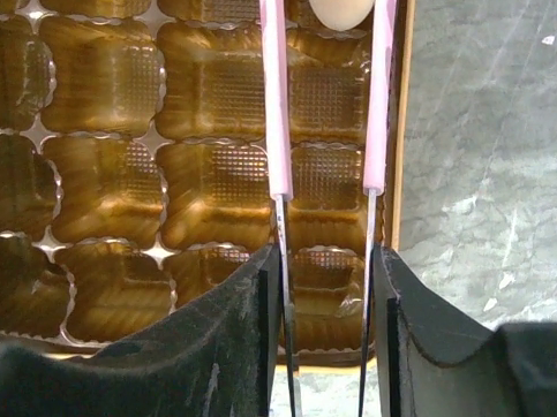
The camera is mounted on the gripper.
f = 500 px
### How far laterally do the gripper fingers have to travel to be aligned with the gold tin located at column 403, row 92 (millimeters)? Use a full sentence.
The lateral offset of the gold tin located at column 403, row 92 from the gripper fingertips is 25 millimeters to the right.

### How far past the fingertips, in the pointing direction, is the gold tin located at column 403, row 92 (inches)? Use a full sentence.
Ignoring sideways offset, the gold tin located at column 403, row 92 is ahead of the fingertips along the approach axis by 2.4 inches.

